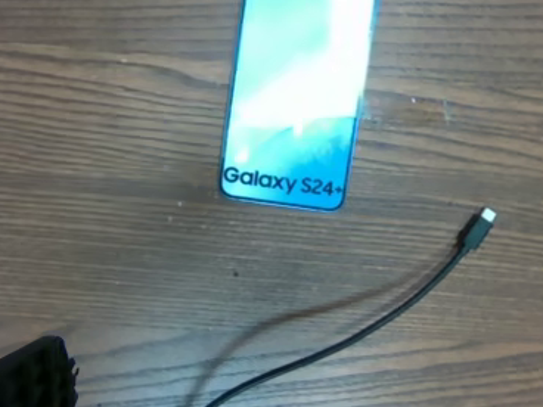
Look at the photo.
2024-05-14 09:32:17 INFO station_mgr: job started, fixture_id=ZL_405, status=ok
Estimate depth: the spot at pixel (425, 25).
=> About 277 millimetres from the camera.
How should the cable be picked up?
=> Grip it gently by the firm housing behind the connector's metal tip, and avoid bending it sharply.
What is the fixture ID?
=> ZL_405
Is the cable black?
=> Yes, the cable is black.
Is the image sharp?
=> No, it looks somewhat soft and blurry.
Distance of the phone seen at (303, 70) from the lens?
=> It's about 272 millimetres away.
For this image, determine the depth of the spot at pixel (239, 232).
=> Depth: 294 millimetres.
